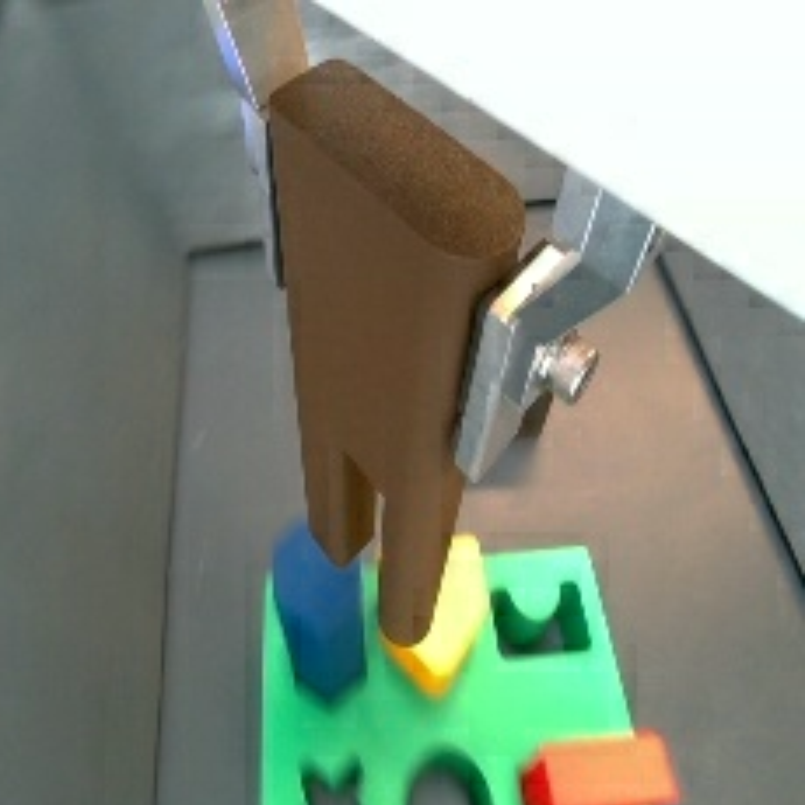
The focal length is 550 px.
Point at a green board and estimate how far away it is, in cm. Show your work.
Location: (505, 705)
Opposite edges: (264, 721), (628, 721)
Size in the image = 628 − 264 = 364 px
True size ≈ 22.7 cm
Depth = focal length × true size ÷ size in the image = 550 × 22.7 ÷ 364 = 34.3 cm
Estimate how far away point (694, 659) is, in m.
0.401
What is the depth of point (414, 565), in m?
0.188
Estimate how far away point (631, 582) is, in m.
0.427
